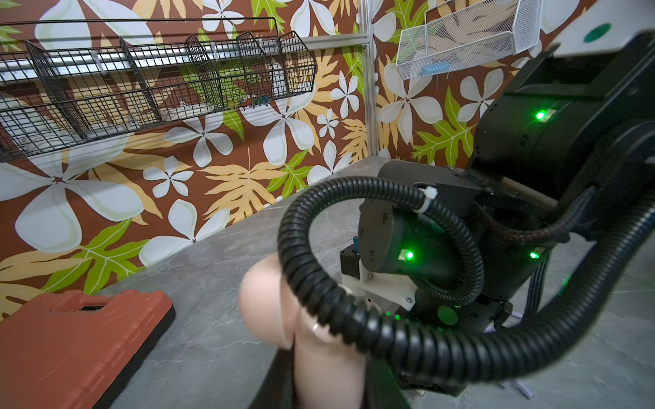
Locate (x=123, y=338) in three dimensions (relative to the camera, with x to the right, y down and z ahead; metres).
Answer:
(-0.271, 0.171, 0.307)

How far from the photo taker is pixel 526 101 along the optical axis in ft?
0.461

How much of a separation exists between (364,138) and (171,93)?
2.191 feet

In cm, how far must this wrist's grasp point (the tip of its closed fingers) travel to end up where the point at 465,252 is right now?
7.9

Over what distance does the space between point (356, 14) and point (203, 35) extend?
1.685 feet

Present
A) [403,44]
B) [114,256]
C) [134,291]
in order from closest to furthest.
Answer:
1. [134,291]
2. [114,256]
3. [403,44]

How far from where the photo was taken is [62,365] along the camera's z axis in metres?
0.284

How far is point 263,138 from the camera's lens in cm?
67.4

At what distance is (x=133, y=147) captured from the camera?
0.495 m

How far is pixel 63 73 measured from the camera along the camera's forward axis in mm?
395

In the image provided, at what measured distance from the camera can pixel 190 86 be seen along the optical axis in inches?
20.37

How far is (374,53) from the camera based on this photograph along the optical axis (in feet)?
2.695

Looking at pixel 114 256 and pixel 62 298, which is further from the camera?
pixel 114 256

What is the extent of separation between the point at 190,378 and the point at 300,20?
0.793 meters

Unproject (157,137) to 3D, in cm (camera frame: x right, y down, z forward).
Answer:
(-37.9, -13.6, 51.7)

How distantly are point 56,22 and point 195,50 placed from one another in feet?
0.671

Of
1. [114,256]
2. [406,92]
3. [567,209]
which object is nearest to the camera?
[567,209]

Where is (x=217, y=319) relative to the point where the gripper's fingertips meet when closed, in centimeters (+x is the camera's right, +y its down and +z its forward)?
(-17.7, 13.0, 28.0)

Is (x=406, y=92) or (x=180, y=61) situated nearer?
(x=180, y=61)

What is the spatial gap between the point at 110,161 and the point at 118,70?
0.170 metres

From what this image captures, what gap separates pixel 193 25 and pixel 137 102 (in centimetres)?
20.0

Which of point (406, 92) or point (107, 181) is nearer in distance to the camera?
point (107, 181)

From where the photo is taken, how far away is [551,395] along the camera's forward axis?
23.1cm

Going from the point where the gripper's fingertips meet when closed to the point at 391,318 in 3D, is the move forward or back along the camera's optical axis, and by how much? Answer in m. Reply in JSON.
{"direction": "back", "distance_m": 0.042}

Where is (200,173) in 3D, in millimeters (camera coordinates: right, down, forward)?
(-322, -70, 592)

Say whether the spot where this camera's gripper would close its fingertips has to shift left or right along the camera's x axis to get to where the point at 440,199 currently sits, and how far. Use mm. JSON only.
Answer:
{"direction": "right", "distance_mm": 58}

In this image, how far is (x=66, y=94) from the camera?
1.317ft
